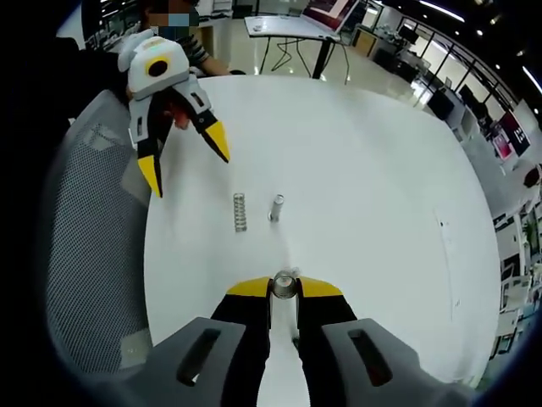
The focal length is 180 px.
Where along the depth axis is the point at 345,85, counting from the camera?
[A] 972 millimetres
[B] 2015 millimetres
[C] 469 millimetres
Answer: [C]
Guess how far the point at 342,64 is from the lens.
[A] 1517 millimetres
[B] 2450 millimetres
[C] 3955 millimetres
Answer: [B]
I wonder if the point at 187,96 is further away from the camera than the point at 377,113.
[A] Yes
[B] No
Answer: [B]
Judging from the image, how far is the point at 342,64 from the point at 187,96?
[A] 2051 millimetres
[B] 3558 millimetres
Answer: [B]
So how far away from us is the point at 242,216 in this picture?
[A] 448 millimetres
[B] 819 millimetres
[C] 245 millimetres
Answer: [C]
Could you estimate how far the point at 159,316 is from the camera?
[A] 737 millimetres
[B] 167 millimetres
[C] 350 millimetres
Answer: [B]
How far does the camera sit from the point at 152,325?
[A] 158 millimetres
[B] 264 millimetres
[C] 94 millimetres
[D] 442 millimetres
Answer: [A]
